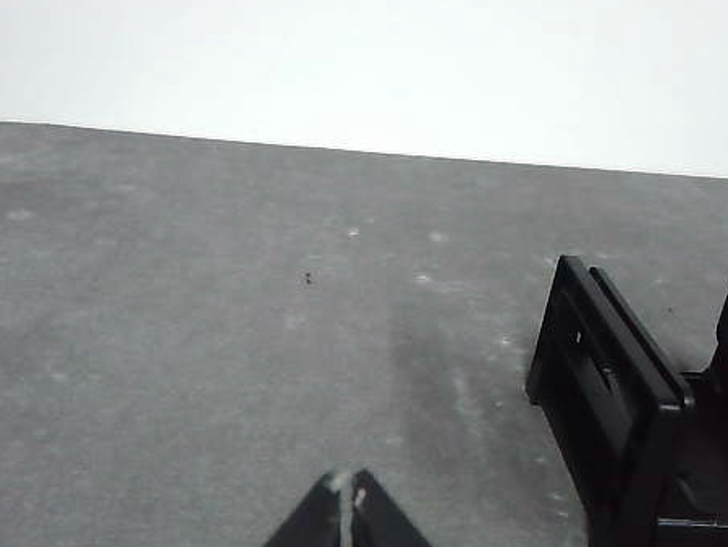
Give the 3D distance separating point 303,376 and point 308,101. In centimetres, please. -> approx. 38.6 centimetres
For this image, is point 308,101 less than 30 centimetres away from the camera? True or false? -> false
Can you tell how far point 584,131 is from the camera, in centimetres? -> approx. 70.8 centimetres
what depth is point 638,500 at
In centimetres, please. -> approx. 26.2 centimetres
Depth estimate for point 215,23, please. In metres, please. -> approx. 0.662 metres
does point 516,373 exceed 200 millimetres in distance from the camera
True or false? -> true
